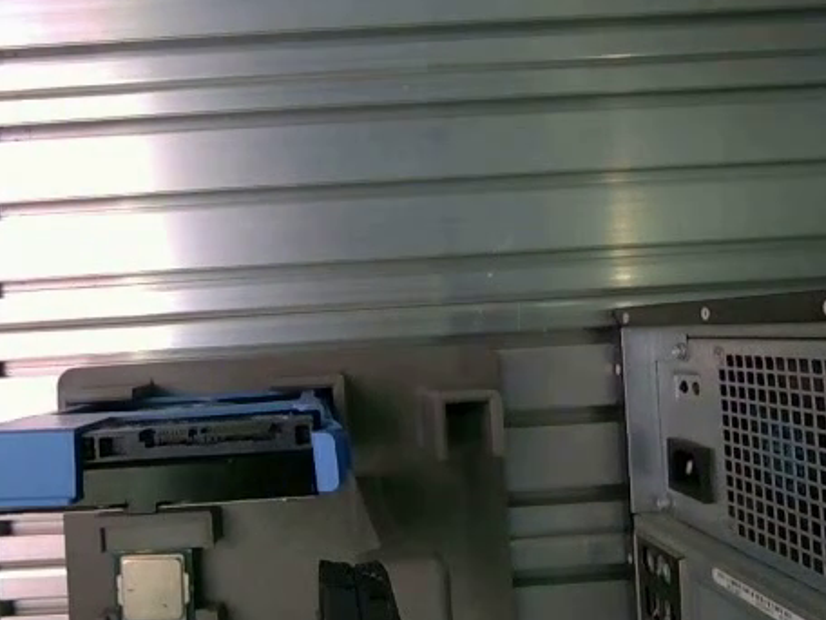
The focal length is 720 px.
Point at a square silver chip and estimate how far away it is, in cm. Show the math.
Location: (153, 582)
Edges: (116, 589), (189, 589)
Size in the image = 189 - 116 = 73 px
True size ≈ 3.4 cm
Depth = focal length · true size / size in the image = 720 · 3.4 / 73 = 33.5 cm
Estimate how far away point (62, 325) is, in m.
0.361
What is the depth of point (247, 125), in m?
0.364
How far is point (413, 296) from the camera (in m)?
0.362
